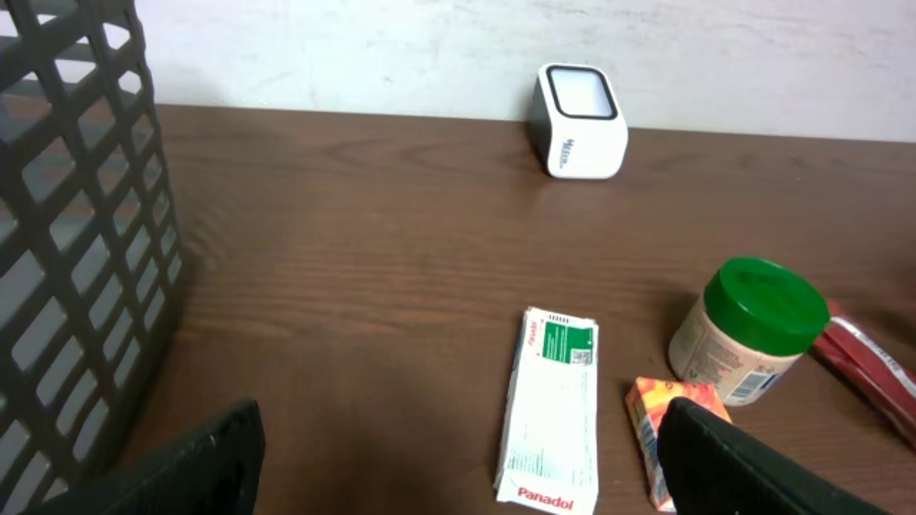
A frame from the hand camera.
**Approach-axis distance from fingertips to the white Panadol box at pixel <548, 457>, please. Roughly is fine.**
Something like 0.11 metres.

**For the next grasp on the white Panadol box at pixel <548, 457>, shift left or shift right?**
The white Panadol box at pixel <548, 457>? right.

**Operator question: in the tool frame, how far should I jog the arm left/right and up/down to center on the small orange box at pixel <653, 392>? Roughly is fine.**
It's 0.12 metres right and 0.13 metres down.

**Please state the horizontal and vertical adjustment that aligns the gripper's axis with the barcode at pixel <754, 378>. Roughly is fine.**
Move the gripper 0.18 metres right and 0.12 metres down.

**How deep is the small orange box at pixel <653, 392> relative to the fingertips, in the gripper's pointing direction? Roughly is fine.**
0.15 metres along the approach axis.

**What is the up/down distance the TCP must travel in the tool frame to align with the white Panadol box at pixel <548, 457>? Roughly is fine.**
Target offset 0.14 metres down.

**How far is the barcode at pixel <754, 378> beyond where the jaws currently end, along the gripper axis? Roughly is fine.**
Estimated 0.16 metres.

